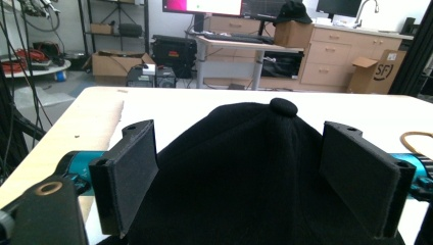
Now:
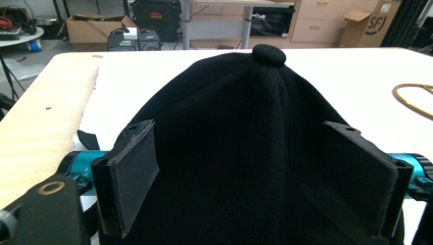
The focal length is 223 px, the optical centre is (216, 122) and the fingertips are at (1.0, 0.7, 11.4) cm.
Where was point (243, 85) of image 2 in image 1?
[259, 129]
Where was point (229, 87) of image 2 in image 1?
[247, 130]
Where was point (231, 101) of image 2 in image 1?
[248, 143]
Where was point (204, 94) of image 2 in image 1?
[225, 135]
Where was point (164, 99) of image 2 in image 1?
[192, 138]
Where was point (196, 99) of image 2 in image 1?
[218, 139]
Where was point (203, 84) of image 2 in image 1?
[227, 127]
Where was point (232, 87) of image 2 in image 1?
[249, 131]
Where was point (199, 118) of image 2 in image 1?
[220, 156]
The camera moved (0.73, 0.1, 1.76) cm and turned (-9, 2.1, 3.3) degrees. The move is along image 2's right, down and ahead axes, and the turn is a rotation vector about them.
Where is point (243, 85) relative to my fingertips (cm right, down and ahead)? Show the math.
Match in image 1: (259, 129)
Lens distortion: small
Without the rotation = (259, 129) rotated by (9, -2.1, -3.3) degrees = (250, 92)
Shift in x = 250 - 243 = 7 px, too small to triangulate
Estimated depth ≈ 11.4 cm
Right of the camera = (x - centre x) * depth / focal length = (243 - 216) * 11.4 / 223 = 1.4 cm
Down from the camera = (y - centre y) * depth / focal length = (85 - 122) * 11.4 / 223 = -1.9 cm
From the fingertips = (right, down, depth) - fingertips = (1.4, -1.9, 11.4) - (1.0, 0.7, 11.4) = (0.4, -2.6, 0.0) cm
Would closing now pinch that exact spot? no
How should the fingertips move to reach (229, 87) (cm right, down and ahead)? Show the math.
Match in image 1: (247, 130)
Lens distortion: small
Without the rotation = (247, 130) rotated by (9, -2.1, -3.3) degrees = (238, 93)
Shift in x = 238 - 229 = 9 px, too small to triangulate
Estimated depth ≈ 11.6 cm
Right of the camera = (x - centre x) * depth / focal length = (229 - 216) * 11.6 / 223 = 0.7 cm
Down from the camera = (y - centre y) * depth / focal length = (87 - 122) * 11.6 / 223 = -1.8 cm
From the fingertips = (right, down, depth) - fingertips = (0.7, -1.8, 11.6) - (1.0, 0.7, 11.4) = (-0.3, -2.5, 0.2) cm
Would closing now pinch that exact spot? no
